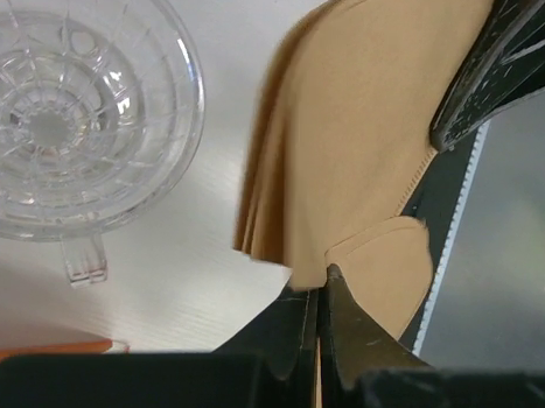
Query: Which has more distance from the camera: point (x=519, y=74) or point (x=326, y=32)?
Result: Looks like point (x=519, y=74).
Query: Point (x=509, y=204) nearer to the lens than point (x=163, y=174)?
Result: no
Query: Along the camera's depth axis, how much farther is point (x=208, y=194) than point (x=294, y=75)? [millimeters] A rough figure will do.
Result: 297 millimetres more distance.
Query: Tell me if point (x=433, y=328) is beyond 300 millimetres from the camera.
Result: yes
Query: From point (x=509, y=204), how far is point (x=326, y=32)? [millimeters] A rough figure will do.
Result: I get 546 millimetres.
